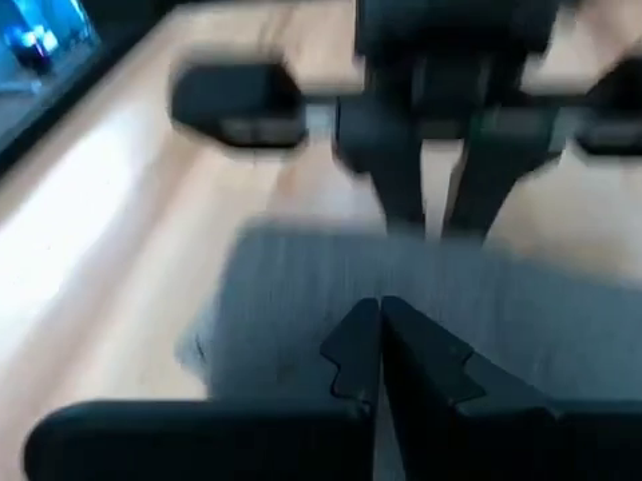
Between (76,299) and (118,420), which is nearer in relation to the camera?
(118,420)

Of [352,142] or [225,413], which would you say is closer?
[225,413]

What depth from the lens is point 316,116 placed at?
0.511ft

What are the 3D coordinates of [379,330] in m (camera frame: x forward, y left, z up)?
(0.085, -0.012, -0.018)

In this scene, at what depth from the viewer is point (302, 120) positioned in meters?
0.157

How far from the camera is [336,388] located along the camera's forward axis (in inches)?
2.40

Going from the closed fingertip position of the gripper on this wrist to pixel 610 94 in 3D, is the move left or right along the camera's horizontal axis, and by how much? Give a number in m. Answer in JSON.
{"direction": "right", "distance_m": 0.081}

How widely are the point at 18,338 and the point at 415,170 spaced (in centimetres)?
18.0

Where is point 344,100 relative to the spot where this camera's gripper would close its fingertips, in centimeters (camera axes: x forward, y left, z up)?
(4.4, 0.8, 7.0)

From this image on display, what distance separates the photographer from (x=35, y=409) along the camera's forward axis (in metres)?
0.166

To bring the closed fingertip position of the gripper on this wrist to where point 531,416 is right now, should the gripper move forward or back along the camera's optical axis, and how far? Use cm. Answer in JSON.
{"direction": "back", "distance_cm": 6.9}

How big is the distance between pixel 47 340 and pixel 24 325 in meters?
0.016

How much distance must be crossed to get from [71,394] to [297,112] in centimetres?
13.6

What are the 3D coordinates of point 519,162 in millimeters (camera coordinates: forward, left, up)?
(151, -71, 28)

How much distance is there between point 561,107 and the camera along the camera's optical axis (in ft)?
0.475

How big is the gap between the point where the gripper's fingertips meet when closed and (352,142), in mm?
68

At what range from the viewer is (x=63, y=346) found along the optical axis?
0.184 metres

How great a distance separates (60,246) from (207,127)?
123mm

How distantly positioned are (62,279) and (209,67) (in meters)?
0.127

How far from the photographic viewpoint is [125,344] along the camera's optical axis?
0.180 metres

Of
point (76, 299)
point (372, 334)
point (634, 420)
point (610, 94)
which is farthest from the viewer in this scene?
point (76, 299)

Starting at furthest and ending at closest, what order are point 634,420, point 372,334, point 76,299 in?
point 76,299
point 372,334
point 634,420

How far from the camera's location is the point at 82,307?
196 mm

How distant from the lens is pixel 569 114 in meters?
0.144

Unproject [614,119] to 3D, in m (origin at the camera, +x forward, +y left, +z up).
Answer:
(0.141, -0.100, 0.041)

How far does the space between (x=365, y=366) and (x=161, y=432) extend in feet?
0.129
